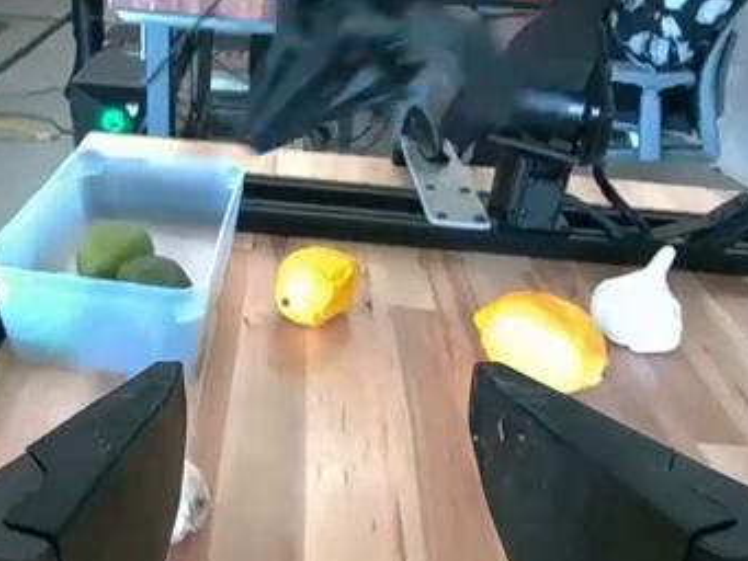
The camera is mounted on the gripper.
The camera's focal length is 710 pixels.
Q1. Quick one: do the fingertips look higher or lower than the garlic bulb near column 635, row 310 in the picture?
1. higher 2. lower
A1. 2. lower

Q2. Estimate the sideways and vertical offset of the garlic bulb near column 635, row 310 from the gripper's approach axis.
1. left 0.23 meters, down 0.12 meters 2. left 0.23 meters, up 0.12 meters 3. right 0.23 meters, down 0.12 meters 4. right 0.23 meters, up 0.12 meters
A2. 3. right 0.23 meters, down 0.12 meters

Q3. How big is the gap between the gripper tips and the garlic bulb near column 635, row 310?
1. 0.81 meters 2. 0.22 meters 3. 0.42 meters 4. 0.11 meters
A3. 3. 0.42 meters

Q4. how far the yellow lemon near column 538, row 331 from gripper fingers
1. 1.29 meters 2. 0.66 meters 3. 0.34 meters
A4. 3. 0.34 meters

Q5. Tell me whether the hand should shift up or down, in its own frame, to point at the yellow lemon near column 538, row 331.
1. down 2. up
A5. 1. down

